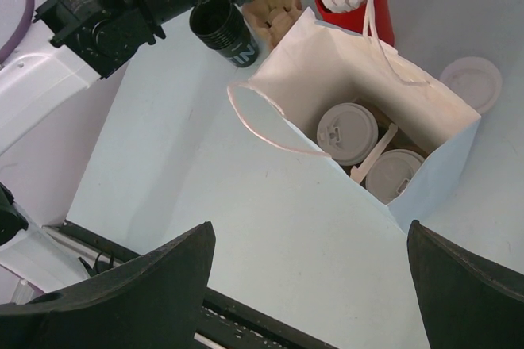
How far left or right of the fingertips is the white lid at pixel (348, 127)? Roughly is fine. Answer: 5 centimetres to the right, approximately.
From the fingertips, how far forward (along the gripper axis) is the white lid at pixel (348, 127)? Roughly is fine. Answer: About 30 centimetres.
